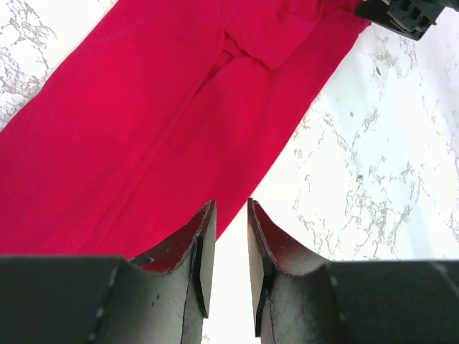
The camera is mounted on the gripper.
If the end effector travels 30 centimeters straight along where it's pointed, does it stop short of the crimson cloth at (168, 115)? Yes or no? no
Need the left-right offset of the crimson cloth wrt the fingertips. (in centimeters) 6.1 to the left
